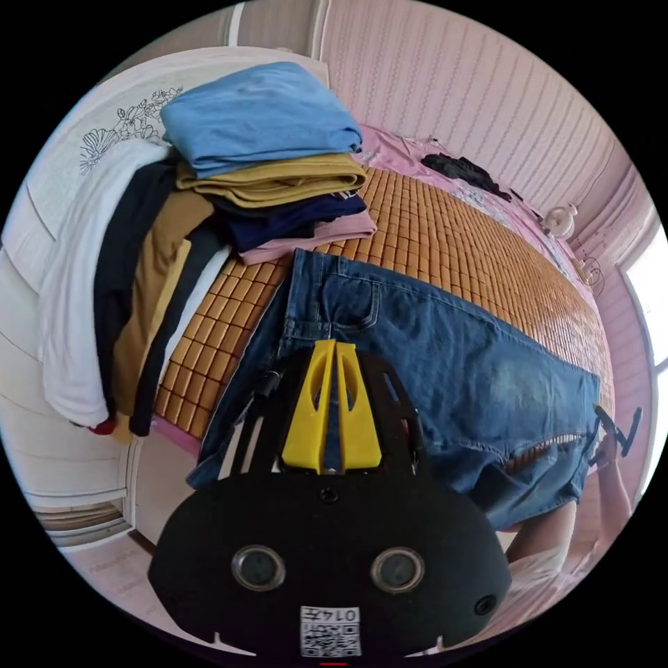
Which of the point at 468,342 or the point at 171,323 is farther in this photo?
the point at 468,342

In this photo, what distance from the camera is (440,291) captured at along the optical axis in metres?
0.348

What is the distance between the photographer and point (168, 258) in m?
0.156

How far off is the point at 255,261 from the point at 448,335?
1.240ft

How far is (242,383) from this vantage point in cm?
25.4

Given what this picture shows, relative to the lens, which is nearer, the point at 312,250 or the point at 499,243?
the point at 312,250

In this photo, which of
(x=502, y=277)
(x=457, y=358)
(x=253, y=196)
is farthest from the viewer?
(x=502, y=277)

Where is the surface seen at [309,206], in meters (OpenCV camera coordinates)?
(-0.041, -0.213, 0.265)

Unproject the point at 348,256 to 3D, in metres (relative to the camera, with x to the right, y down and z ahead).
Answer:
(0.026, -0.172, 0.375)

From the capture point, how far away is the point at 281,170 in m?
0.183

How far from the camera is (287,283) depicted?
1.029 feet

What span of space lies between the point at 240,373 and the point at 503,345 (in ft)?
1.650

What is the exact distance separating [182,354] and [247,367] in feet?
0.422

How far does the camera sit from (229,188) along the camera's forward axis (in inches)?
6.92

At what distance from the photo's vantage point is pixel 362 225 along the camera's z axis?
0.360 m

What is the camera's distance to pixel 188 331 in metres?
0.281

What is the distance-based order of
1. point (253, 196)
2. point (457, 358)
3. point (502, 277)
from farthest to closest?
1. point (502, 277)
2. point (457, 358)
3. point (253, 196)

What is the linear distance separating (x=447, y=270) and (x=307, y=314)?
34.5 cm

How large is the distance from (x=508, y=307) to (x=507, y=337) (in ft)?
0.388

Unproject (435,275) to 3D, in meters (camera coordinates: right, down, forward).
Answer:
(0.220, -0.146, 0.386)

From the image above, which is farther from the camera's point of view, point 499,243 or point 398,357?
point 499,243

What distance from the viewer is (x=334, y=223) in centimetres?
33.7

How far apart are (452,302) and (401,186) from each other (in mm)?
510
